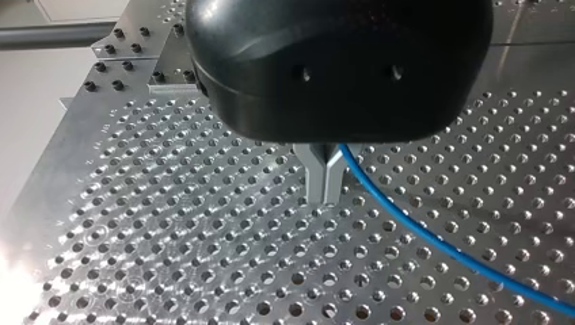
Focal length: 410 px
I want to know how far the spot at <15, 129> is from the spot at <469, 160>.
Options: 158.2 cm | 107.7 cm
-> 158.2 cm
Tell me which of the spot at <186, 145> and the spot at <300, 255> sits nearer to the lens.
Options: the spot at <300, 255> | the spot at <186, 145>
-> the spot at <300, 255>
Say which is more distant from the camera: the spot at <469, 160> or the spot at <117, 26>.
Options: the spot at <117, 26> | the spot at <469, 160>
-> the spot at <117, 26>
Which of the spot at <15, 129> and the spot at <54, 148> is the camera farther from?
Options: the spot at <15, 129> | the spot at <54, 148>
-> the spot at <15, 129>
